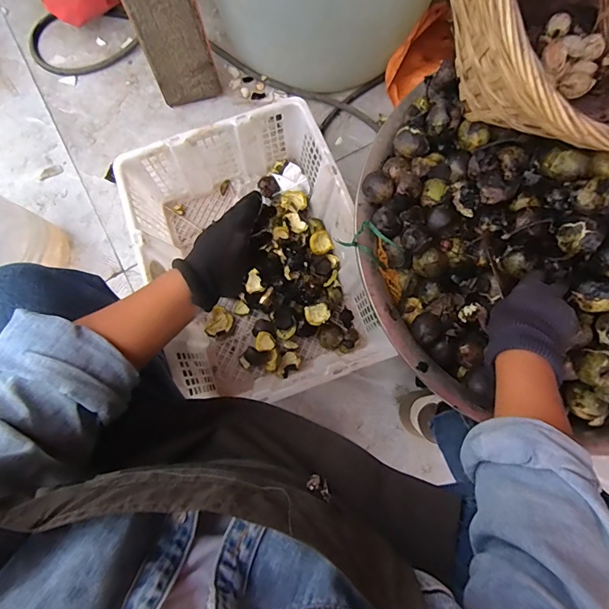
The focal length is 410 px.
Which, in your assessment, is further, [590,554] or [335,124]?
[335,124]

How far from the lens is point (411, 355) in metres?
0.616

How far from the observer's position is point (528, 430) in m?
0.374

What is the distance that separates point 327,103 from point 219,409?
68.9 cm

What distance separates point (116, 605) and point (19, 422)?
0.176m

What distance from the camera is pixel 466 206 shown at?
0.605 m

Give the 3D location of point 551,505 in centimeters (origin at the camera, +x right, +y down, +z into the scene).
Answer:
(19.1, 15.4, 34.0)

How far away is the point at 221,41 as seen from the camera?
0.897 meters

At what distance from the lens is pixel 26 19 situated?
892 millimetres

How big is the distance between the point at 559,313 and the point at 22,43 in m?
1.180

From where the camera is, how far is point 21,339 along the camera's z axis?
1.099 feet

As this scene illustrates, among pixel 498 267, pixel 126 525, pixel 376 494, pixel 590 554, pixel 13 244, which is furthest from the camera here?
pixel 13 244

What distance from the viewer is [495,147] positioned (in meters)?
0.603

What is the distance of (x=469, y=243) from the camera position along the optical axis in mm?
606

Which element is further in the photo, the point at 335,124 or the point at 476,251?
the point at 335,124

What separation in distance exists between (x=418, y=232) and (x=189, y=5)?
22.10 inches

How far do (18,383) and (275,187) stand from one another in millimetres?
592

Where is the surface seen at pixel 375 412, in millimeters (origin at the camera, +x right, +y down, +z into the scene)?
(131, 199, 798)

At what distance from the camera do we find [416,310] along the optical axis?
2.166 feet

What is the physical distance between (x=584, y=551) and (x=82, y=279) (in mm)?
499

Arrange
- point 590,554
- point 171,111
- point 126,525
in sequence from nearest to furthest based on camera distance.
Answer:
point 126,525
point 590,554
point 171,111

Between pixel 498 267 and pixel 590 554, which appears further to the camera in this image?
pixel 498 267

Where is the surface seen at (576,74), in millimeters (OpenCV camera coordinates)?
(374, -320, 566)
